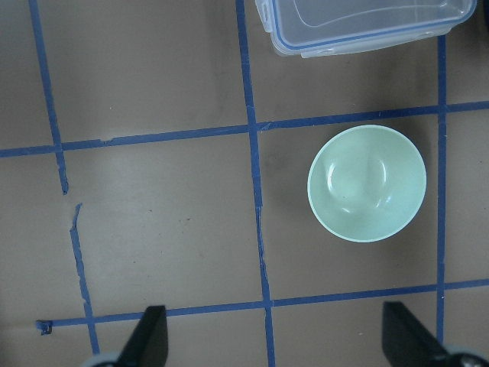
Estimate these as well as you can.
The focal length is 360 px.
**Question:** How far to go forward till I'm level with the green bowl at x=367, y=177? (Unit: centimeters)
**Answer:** The green bowl at x=367, y=177 is 30.0 centimeters ahead.

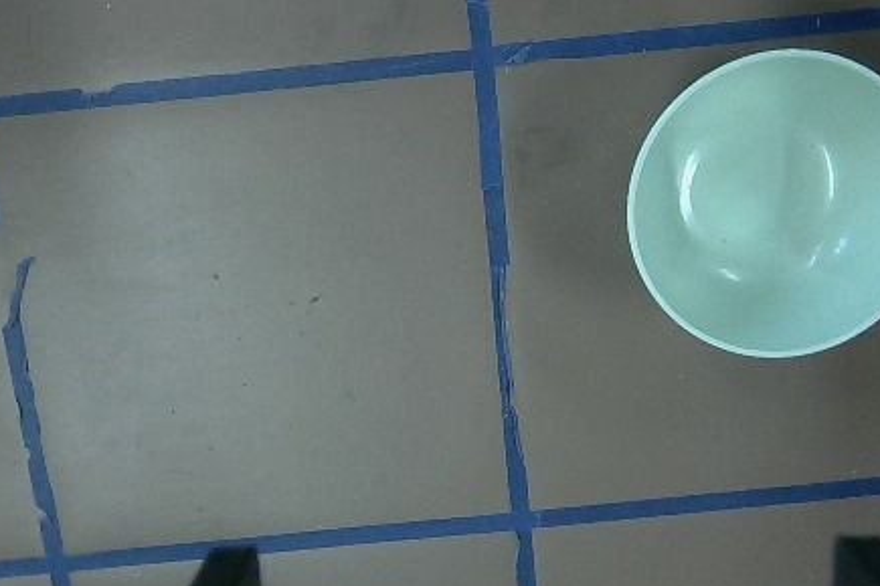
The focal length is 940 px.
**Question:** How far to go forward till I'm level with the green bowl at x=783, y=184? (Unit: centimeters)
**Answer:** The green bowl at x=783, y=184 is 30.4 centimeters ahead.

